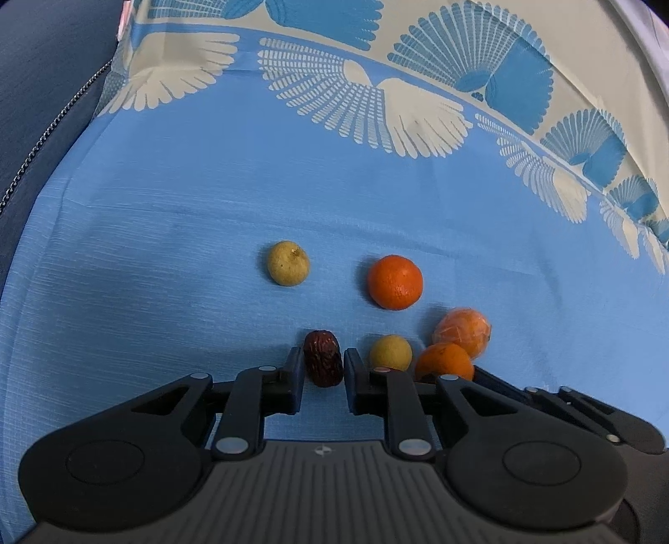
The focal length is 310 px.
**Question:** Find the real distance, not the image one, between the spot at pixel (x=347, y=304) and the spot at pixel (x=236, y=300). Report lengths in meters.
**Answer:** 0.071 metres.

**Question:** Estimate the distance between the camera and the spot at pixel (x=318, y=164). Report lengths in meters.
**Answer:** 0.249 metres.

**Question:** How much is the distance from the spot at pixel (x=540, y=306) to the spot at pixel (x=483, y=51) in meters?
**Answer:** 0.329 metres.

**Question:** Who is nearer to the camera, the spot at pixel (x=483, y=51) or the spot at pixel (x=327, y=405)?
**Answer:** The spot at pixel (x=327, y=405).

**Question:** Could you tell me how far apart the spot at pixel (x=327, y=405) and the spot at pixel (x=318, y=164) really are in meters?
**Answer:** 0.187 metres.

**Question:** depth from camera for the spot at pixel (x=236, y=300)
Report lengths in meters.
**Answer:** 0.183 metres.

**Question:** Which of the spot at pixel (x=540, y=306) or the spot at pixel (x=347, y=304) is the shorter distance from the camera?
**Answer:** The spot at pixel (x=347, y=304).

